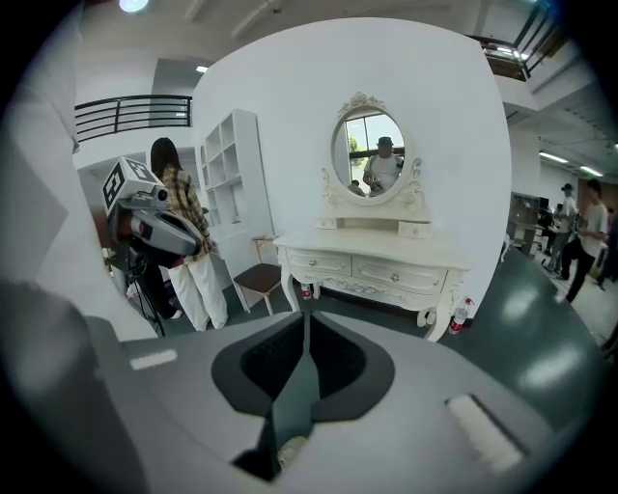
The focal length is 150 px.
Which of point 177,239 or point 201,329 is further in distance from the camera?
point 201,329

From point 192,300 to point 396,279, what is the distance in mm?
1654

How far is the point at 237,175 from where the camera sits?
1338 millimetres

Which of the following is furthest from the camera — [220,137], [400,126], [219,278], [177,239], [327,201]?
[219,278]

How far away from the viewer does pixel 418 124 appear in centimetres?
59.8

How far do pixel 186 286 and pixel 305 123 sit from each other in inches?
69.98

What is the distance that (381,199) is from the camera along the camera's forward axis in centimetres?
87.9

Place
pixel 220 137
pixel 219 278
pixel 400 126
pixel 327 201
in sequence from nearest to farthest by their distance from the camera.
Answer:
pixel 400 126 → pixel 327 201 → pixel 220 137 → pixel 219 278

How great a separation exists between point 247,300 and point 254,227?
2.615 feet

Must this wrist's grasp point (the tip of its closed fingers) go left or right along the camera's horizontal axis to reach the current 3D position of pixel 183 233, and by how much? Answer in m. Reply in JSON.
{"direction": "left", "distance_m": 0.154}

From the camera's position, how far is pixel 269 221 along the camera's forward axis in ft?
5.48

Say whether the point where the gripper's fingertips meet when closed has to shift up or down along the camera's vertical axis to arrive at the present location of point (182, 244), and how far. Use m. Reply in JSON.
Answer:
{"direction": "up", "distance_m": 0.053}

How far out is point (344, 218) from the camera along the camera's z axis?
3.433 feet

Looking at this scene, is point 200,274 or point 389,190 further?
point 200,274

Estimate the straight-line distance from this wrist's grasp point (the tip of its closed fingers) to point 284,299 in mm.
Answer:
1580

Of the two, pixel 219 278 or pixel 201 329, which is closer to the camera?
pixel 201 329

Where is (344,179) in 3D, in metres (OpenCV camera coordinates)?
(0.255, -0.474, 1.011)

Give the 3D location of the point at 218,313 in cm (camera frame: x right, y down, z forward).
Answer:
(-90.5, 68.8, 124.2)

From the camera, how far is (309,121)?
99.3 centimetres

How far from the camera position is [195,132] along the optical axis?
2070 millimetres

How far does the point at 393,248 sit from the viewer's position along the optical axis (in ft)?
2.05

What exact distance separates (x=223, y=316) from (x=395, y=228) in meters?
1.72

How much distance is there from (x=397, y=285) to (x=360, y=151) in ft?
2.90

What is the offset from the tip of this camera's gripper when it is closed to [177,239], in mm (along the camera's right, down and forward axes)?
(-154, -58, 36)

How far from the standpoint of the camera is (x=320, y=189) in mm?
1179

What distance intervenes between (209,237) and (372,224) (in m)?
1.37

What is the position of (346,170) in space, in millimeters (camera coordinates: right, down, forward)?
(266, -539, 982)
